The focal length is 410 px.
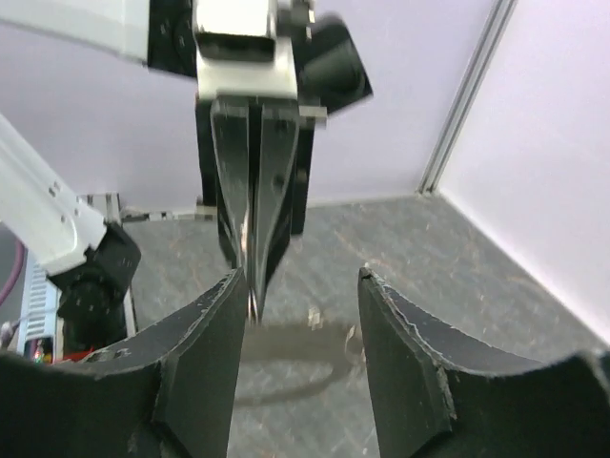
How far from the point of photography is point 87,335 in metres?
0.461

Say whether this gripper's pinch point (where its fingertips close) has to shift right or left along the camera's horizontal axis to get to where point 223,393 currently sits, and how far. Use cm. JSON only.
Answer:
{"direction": "left", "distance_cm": 1.9}

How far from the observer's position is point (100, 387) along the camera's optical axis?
44 millimetres

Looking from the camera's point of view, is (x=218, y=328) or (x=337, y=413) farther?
(x=337, y=413)

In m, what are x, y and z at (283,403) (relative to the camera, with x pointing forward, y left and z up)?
(0.486, 0.025, -0.206)

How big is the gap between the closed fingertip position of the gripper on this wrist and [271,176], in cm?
10.5

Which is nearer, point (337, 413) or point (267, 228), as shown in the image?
point (267, 228)

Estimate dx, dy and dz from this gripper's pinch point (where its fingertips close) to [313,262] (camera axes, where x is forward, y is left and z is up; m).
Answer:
(0.547, -0.015, -0.040)

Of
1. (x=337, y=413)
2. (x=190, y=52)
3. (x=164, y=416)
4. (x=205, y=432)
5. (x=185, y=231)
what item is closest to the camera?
(x=164, y=416)

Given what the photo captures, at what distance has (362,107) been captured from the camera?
836 millimetres

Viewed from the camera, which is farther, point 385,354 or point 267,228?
point 267,228

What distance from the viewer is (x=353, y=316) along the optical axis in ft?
2.031

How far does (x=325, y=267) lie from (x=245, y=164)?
0.473 m

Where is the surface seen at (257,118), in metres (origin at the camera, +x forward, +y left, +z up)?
(0.238, 0.027, 0.064)

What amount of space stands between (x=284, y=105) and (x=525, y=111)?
73.5cm

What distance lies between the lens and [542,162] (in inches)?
30.76

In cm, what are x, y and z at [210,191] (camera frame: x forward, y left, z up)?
(28.0, 6.4, 2.6)

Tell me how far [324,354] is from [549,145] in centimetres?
58.0

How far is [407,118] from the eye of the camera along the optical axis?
2.947 ft

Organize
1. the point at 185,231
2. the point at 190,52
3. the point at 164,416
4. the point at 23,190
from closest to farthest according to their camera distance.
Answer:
the point at 164,416 < the point at 190,52 < the point at 23,190 < the point at 185,231

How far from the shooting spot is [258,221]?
9.46 inches

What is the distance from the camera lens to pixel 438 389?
57mm

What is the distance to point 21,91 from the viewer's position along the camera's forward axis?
1.935 feet

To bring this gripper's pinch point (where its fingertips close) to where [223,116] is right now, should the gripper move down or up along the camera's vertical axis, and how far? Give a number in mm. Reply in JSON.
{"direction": "up", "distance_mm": 79}

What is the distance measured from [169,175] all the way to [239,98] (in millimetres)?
571

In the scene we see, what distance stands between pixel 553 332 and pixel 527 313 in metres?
0.047

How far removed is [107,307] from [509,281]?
0.675 m
